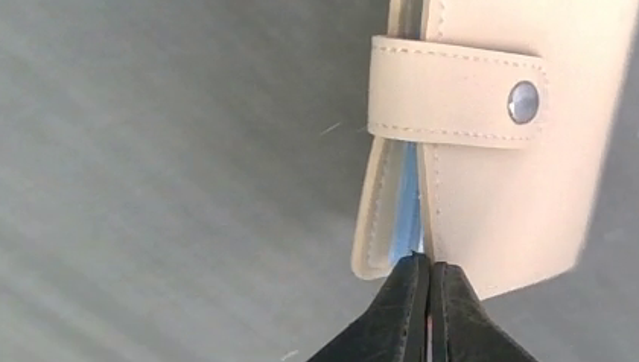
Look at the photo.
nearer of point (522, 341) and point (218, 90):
point (218, 90)
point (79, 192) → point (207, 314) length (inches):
1.9
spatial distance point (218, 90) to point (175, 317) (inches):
2.7
